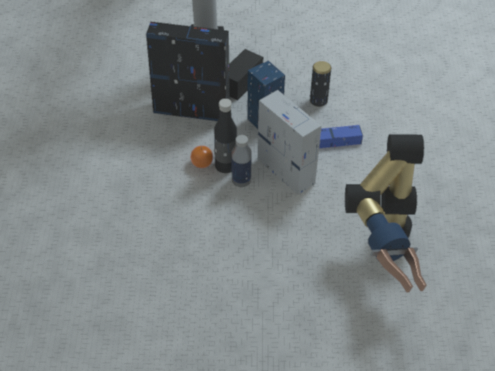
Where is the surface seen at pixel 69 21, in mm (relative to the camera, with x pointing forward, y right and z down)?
(2803, -558, -514)

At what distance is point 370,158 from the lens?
2.435 metres

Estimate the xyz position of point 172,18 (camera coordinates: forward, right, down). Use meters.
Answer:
(2.818, -0.235, -0.524)

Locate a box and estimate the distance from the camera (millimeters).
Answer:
(188, 69), 2392 millimeters

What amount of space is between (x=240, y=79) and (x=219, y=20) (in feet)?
1.200

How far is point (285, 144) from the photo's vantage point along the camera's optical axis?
2270mm

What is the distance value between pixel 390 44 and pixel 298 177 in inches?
26.98

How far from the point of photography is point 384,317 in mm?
2102

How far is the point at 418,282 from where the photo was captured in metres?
1.971

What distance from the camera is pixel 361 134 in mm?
2444

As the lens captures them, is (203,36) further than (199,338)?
Yes

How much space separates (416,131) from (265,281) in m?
0.671

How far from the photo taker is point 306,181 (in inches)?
91.80

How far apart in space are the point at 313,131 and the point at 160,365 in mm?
671

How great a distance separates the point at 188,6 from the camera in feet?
9.382

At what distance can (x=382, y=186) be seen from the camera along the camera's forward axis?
6.885 feet

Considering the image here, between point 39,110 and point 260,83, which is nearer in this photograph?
point 260,83

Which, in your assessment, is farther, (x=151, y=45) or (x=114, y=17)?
(x=114, y=17)
